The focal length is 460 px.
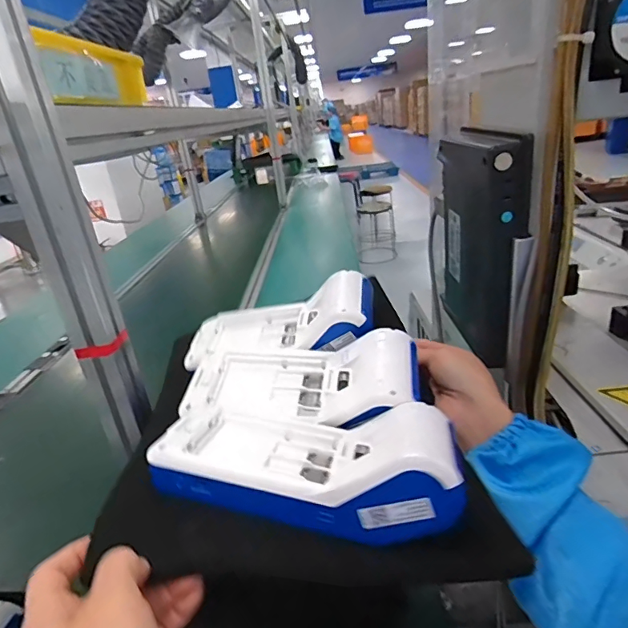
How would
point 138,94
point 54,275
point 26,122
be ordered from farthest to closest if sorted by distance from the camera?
point 138,94 → point 54,275 → point 26,122

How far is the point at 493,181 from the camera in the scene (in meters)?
0.34

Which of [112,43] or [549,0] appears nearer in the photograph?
[549,0]

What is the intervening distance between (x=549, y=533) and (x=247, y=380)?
254 mm

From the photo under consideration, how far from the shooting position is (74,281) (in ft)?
1.41

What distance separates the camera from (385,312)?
48.4cm

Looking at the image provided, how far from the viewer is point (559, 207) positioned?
1.085 ft

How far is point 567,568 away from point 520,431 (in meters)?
0.09

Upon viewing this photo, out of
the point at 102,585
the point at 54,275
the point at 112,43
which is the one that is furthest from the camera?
the point at 112,43

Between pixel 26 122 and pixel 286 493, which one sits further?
pixel 26 122

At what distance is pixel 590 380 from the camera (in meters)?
0.54

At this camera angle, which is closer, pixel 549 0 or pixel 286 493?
pixel 286 493

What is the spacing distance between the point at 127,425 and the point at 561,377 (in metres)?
0.52

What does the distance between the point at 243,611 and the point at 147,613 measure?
236 mm

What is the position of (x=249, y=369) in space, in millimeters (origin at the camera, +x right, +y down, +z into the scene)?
(-58, 50, 409)

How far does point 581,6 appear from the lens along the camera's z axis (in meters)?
0.29

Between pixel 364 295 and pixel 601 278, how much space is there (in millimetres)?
688

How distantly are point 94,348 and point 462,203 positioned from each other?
1.231ft

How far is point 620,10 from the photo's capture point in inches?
11.56

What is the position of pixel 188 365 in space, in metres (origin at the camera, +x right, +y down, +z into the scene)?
(-0.124, 0.051, 0.450)

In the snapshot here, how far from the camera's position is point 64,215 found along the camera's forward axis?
1.337ft

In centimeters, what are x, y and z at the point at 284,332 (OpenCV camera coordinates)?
(-3.0, 1.9, 47.5)

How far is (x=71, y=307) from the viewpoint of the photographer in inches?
17.46
